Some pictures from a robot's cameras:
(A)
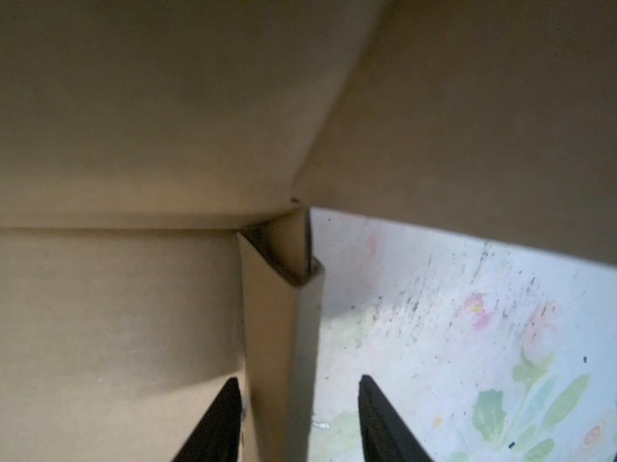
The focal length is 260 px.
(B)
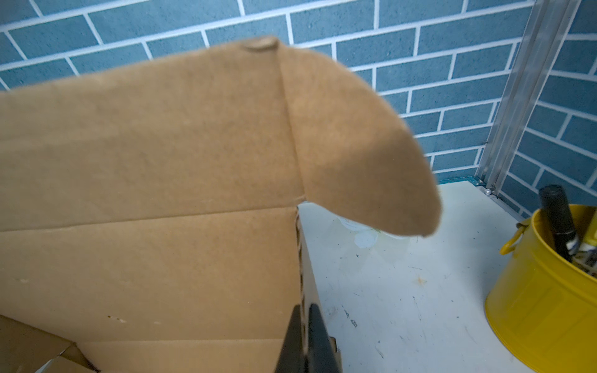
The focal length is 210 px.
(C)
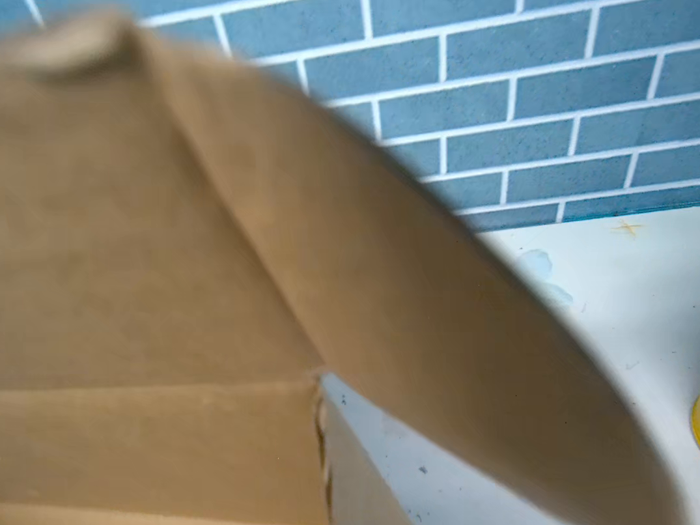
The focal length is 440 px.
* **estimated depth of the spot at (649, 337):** 32.8cm.
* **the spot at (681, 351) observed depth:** 31.3cm.
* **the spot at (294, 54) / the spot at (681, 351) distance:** 38.5cm.
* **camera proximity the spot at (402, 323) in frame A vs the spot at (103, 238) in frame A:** The spot at (103, 238) in frame A.
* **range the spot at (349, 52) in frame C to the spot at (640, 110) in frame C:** 28.0cm.
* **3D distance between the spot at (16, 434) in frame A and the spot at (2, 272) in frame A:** 5.6cm.
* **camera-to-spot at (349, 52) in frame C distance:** 42.0cm.
